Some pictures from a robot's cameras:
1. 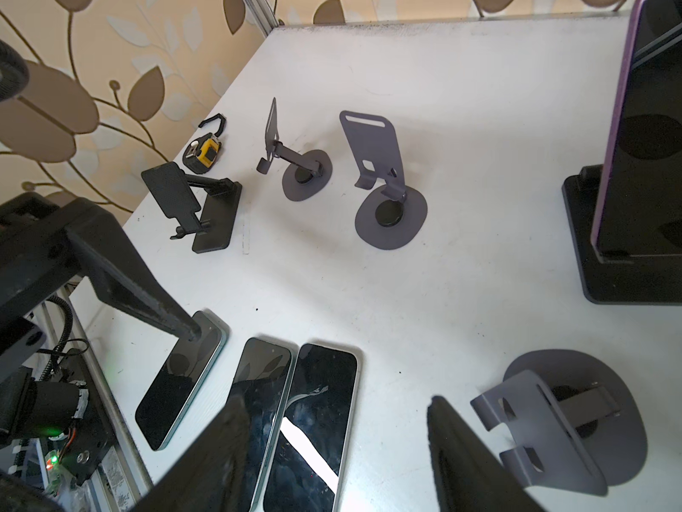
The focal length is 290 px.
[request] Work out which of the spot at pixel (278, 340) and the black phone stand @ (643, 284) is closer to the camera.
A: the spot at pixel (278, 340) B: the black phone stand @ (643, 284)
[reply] B
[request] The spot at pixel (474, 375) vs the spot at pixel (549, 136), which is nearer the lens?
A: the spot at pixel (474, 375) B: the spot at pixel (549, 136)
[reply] A
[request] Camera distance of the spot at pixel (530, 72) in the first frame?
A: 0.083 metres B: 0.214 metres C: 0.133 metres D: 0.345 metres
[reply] D
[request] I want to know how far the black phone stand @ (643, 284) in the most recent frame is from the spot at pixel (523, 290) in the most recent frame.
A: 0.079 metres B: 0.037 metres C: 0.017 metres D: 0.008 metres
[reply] A
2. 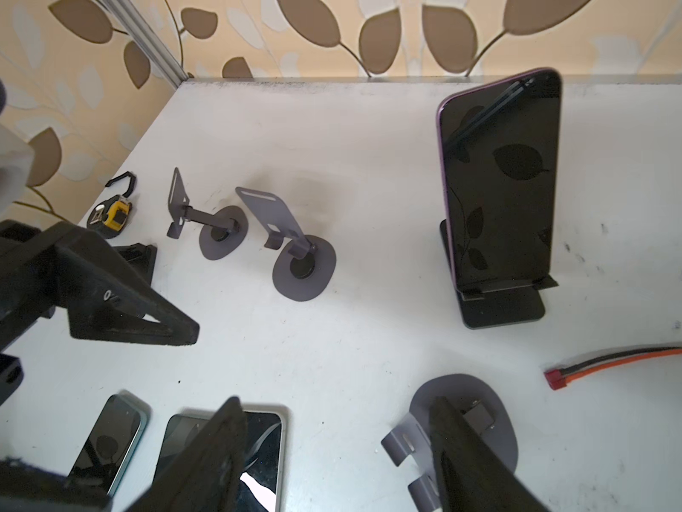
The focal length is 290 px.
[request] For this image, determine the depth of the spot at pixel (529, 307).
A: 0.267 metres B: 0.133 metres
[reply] A
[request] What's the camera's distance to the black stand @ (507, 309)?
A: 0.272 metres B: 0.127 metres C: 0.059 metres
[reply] A
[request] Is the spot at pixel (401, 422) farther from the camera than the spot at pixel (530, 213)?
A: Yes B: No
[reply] A
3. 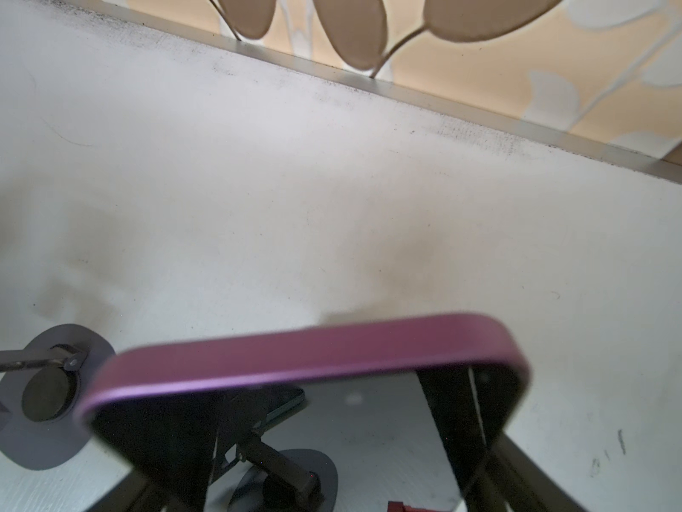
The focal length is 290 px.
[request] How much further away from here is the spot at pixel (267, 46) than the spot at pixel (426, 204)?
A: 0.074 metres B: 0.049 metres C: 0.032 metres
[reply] A
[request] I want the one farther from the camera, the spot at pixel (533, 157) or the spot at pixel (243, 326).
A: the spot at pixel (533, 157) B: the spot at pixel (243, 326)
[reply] A
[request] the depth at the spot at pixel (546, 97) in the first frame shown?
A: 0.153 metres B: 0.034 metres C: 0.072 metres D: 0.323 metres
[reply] D
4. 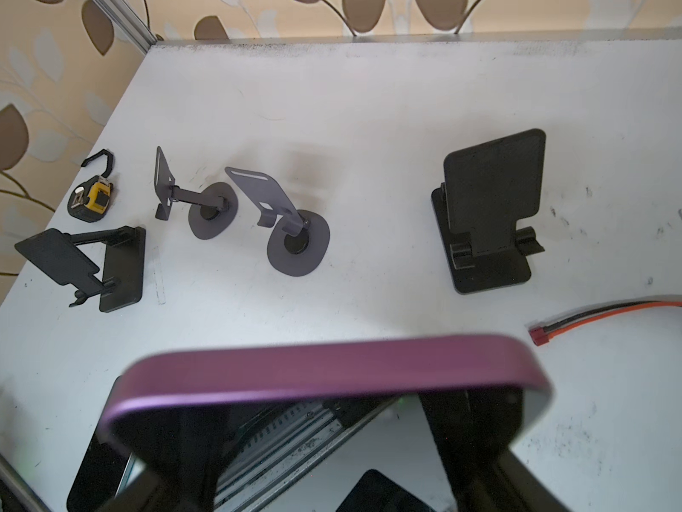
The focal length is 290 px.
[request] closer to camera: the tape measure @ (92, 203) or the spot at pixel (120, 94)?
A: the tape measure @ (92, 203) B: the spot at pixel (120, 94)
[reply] A
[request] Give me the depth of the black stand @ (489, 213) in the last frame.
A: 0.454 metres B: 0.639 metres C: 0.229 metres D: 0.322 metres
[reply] C
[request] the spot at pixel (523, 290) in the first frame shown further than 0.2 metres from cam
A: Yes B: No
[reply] A
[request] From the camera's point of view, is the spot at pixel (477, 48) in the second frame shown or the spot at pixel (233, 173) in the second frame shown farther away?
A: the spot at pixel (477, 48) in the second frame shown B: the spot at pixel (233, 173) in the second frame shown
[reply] B
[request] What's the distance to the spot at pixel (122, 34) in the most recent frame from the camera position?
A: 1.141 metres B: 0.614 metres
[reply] B
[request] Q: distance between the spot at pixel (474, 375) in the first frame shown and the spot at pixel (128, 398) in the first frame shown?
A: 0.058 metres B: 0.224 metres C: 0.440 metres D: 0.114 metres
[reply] C
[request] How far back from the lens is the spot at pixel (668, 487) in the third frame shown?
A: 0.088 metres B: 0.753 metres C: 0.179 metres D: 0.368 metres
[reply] C
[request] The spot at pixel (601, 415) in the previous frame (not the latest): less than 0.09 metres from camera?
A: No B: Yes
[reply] A
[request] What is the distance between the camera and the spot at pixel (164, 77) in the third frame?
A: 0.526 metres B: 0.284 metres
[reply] B
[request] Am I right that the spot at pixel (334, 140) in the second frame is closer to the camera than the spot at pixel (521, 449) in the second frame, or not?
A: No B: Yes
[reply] A
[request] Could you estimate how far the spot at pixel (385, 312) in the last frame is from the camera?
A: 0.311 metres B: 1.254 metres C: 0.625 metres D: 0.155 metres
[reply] A
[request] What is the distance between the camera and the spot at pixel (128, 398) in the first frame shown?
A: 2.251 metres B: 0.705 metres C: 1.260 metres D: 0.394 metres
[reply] D
